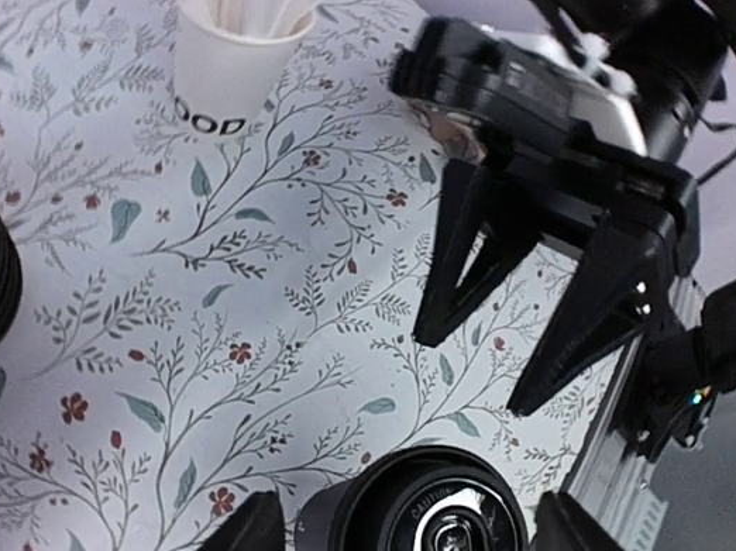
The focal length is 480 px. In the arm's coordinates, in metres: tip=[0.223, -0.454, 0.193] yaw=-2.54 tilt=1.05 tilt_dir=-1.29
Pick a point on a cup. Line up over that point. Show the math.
Cup: pixel (226, 72)
Where the gripper would land: (253, 513)
Error right in the image ≈ -0.070 m
Error up in the image ≈ 0.227 m
Image right, in the arm's axes = (cos(yaw), sin(yaw)) = (cos(-2.54), sin(-2.54)) = (-0.824, -0.566)
Image up, in the arm's axes = (-sin(yaw), cos(yaw)) = (0.566, -0.824)
Move = error right · image right + error up · image up = -0.070 · (-0.824, -0.566) + 0.227 · (0.566, -0.824) = (0.186, -0.147) m
Goal = tip + move = (0.223, -0.454) + (0.186, -0.147) = (0.409, -0.601) m
Length of the move = √(0.186² + (-0.147)²) = 0.237 m
Lined up to begin with (within 0.02 m)? 0.237 ≥ 0.02, so no
